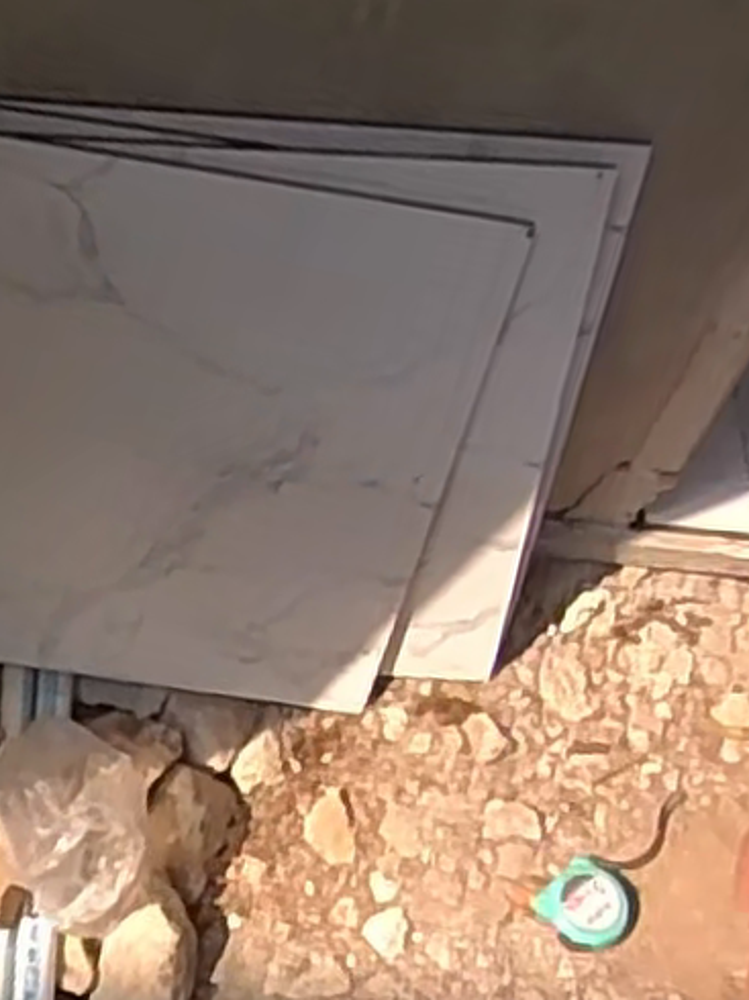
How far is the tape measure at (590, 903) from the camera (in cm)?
109.1
